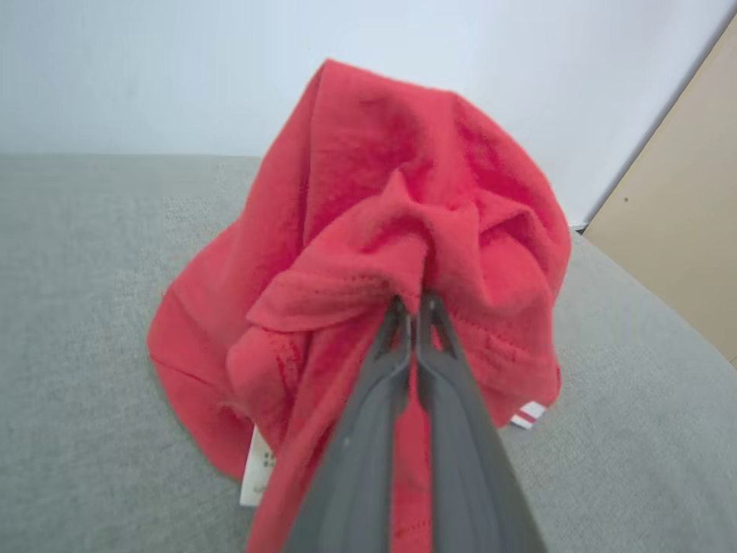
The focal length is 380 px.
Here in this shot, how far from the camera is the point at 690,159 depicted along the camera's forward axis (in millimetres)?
915

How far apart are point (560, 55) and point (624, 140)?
470mm

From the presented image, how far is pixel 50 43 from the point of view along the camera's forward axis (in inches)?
14.85

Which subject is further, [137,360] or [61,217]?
[61,217]

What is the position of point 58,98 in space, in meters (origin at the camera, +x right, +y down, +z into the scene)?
(-0.316, -0.182, 0.408)

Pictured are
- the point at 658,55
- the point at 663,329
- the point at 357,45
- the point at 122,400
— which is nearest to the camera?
the point at 122,400

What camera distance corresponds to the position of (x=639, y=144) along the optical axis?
1.042 meters

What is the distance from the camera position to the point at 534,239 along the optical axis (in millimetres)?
116

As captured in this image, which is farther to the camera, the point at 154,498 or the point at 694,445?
the point at 694,445

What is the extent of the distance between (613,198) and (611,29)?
58.5cm

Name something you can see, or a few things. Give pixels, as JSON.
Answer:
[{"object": "garment", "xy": [409, 231]}]

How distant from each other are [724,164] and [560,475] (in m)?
1.093

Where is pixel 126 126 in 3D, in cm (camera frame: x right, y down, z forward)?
(-27.4, -17.0, 45.3)

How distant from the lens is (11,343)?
0.534 ft

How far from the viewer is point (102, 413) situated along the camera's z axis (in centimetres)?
15.3

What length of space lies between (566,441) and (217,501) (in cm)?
19.9

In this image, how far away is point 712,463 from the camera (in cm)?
25.5

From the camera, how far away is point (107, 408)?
155 mm
